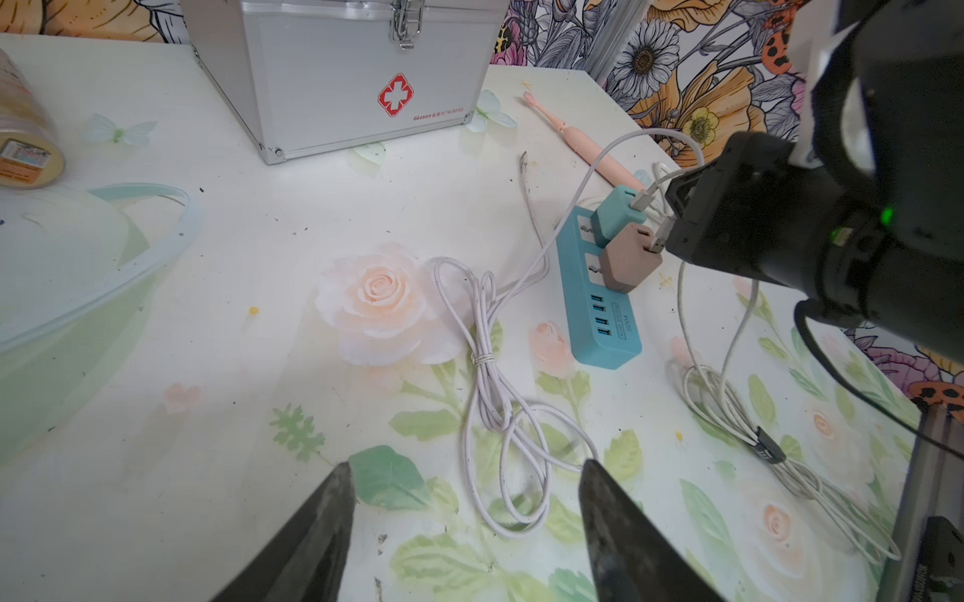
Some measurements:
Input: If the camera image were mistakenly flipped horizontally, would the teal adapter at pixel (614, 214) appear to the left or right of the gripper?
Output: left
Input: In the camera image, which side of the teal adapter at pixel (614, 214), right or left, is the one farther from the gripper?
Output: right
